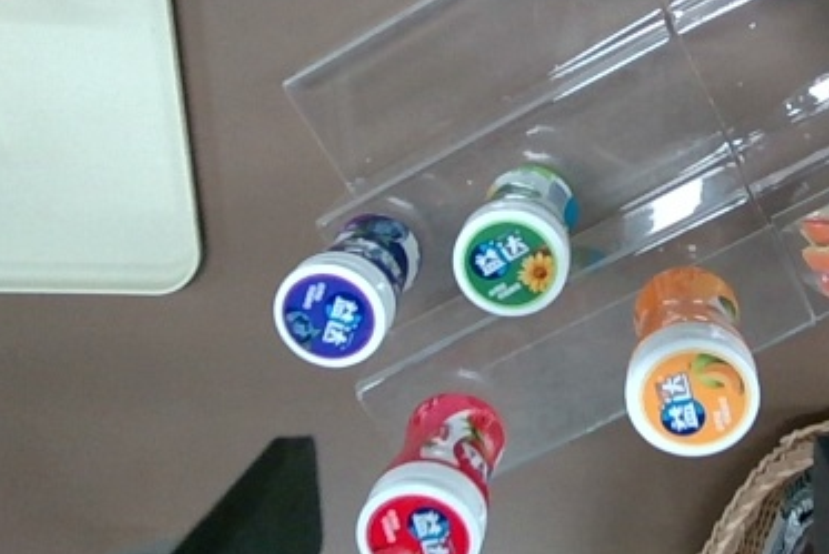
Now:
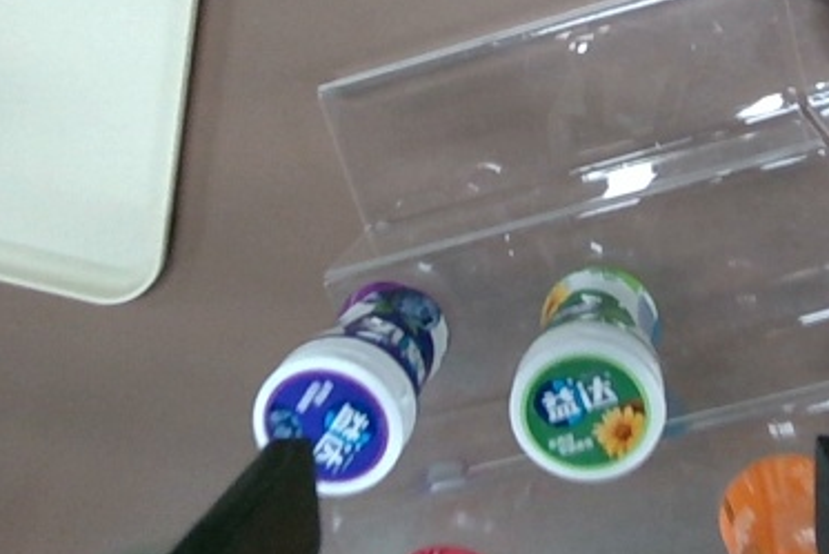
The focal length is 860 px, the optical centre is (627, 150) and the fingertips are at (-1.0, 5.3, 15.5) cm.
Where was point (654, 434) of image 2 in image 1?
[564, 270]
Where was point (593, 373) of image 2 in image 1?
[507, 233]
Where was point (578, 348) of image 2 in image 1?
[493, 217]
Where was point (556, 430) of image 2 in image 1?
[491, 282]
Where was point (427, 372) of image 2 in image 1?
[404, 273]
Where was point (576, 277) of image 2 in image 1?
[501, 178]
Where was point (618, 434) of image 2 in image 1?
[537, 275]
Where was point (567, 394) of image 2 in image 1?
[492, 253]
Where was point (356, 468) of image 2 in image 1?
[357, 342]
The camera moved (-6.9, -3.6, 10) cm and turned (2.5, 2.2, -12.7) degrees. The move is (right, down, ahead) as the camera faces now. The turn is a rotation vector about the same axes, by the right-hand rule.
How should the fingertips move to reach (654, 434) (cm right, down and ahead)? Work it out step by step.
Match in image 1: (564, 270)
Lens distortion: small
Corrected for the turn = (564, 270) rotated by (-2.5, -2.2, 12.7) degrees = (501, 288)
Shift in x = 501 - 654 = -153 px
Pixels from centre = 501 - 627 = -126 px
Depth = (focal length × move right - pixels from centre × move ahead) / shift = (860 × (-6.9) - (-126) × 10) / (-153) = (-5934 - (-1260)) / (-153) = -4674 / (-153) = 30.5 cm
Right of the camera = (x - centre x) × depth / focal length = (654 - 627) × 30.5 / 860 = 1.0 cm
Down from the camera = (y - centre y) × depth / focal length = (434 - 150) × 30.5 / 860 = 10.1 cm
From the fingertips = (right, down, depth) - fingertips = (1.0, 10.1, 30.5) - (-1.0, 5.3, 15.5) = (2.0, 4.8, 15.0) cm
Between the fingers? no
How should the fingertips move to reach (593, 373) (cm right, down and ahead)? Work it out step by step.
Match in image 1: (507, 233)
Lens distortion: small
Corrected for the turn = (507, 233) rotated by (-2.5, -2.2, 12.7) degrees = (453, 239)
Shift in x = 453 - 593 = -140 px
Pixels from centre = 453 - 627 = -174 px
Depth = (focal length × move right - pixels from centre × move ahead) / shift = (860 × (-6.9) - (-174) × 10) / (-140) = (-5934 - (-1740)) / (-140) = -4194 / (-140) = 30.0 cm
Right of the camera = (x - centre x) × depth / focal length = (593 - 627) × 30.0 / 860 = -1.2 cm
Down from the camera = (y - centre y) × depth / focal length = (373 - 150) × 30.0 / 860 = 7.8 cm
From the fingertips = (right, down, depth) - fingertips = (-1.2, 7.8, 30.0) - (-1.0, 5.3, 15.5) = (-0.2, 2.5, 14.5) cm
Between the fingers? no
